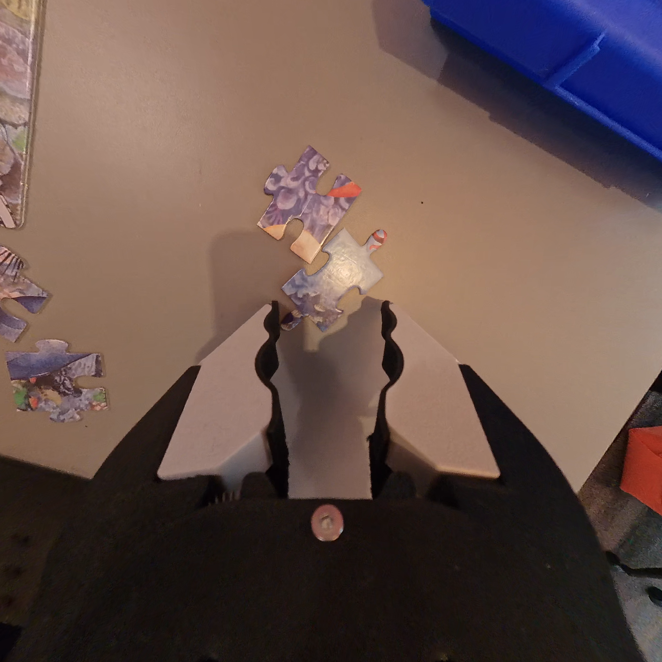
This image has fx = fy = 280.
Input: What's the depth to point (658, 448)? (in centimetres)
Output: Maybe 103.3 centimeters.
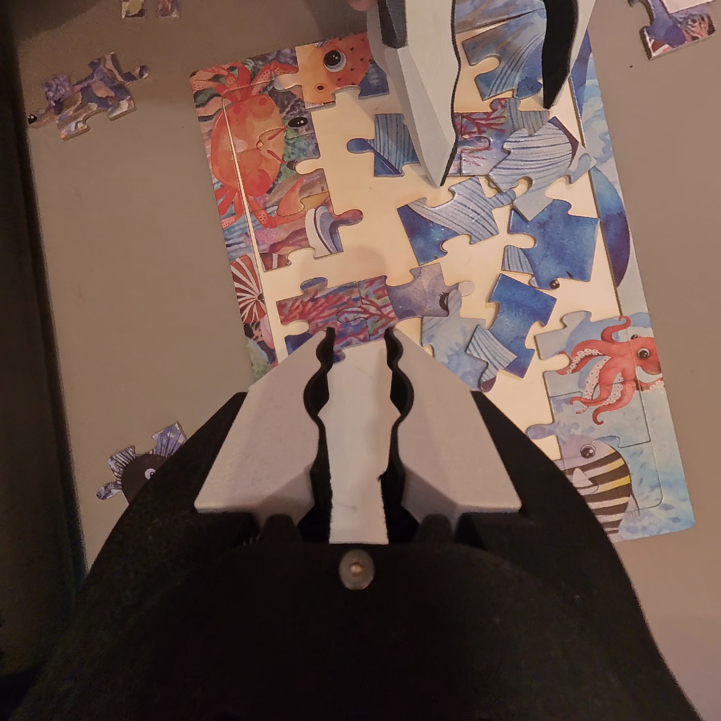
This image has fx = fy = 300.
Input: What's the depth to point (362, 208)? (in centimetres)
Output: Maybe 16.9 centimeters.
